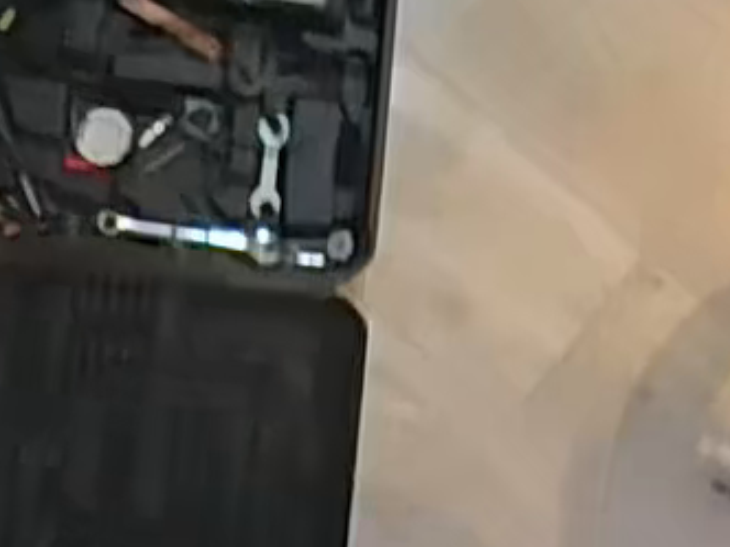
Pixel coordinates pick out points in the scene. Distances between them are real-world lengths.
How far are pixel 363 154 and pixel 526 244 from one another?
167mm

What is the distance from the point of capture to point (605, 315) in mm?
1217

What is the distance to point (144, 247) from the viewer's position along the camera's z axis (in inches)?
45.22

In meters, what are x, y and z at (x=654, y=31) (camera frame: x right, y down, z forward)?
(0.251, -0.210, 1.202)

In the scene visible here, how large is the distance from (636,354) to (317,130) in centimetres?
34.4

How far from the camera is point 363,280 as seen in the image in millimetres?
1207

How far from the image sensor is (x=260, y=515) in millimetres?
1156

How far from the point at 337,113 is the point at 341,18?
81 mm

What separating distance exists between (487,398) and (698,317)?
20.0cm

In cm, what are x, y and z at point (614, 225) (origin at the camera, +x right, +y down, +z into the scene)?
(22.0, -4.3, 121.9)

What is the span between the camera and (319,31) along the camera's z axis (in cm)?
117.6

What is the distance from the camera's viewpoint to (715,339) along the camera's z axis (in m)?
1.23

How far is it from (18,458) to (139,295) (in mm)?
169

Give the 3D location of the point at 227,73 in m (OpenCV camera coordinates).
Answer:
(-0.119, -0.173, 1.170)

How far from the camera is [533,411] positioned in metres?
1.21

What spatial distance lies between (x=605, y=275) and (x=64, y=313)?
473mm

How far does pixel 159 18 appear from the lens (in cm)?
116.5

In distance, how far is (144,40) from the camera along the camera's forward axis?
1169 millimetres
